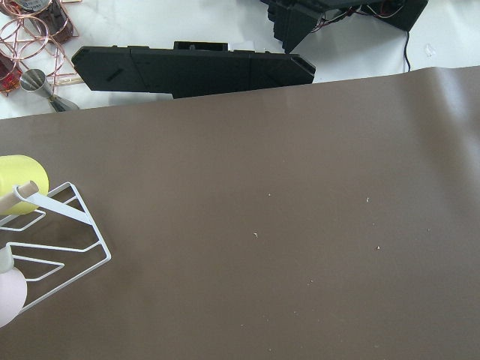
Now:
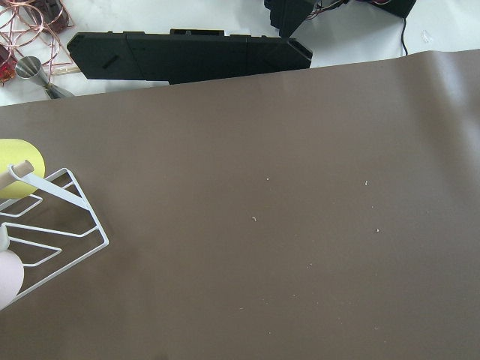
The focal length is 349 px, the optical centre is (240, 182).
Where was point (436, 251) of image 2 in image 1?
[436, 269]
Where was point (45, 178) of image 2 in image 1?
[49, 192]
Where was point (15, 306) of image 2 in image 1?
[18, 319]
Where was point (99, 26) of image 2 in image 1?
[103, 37]
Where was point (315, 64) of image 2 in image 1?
[318, 79]
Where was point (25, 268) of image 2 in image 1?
[28, 282]
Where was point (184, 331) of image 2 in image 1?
[185, 346]
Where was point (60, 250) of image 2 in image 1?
[62, 265]
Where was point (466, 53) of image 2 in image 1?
[469, 70]
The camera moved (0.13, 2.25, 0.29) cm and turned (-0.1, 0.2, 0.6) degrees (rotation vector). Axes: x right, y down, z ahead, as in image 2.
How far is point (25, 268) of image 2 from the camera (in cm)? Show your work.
Same point in image 1: (28, 282)
Lens distortion: small
Corrected for the turn = (28, 282) rotated by (0.1, -0.2, -0.6) degrees = (27, 284)
Parallax in y = 284 - 268 = 16 px
Pixels from centre = 284 - 182 = 102 px
Depth = (focal length × move down - pixels from centre × move ahead) / parallax = (349 × 2.25 - 102 × 0.29) / 16 = (785.25 - 29.58) / 16 = 755.67 / 16 = 47.2 cm
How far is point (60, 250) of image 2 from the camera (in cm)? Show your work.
Same point in image 1: (62, 265)
Lens distortion: small
Corrected for the turn = (62, 265) rotated by (0.1, -0.2, -0.6) degrees = (61, 266)
Parallax in y = 266 - 250 = 16 px
Pixels from centre = 266 - 182 = 84 px
Depth = (focal length × move down - pixels from centre × move ahead) / parallax = (349 × 2.25 - 84 × 0.29) / 16 = (785.25 - 24.36) / 16 = 760.89 / 16 = 47.6 cm
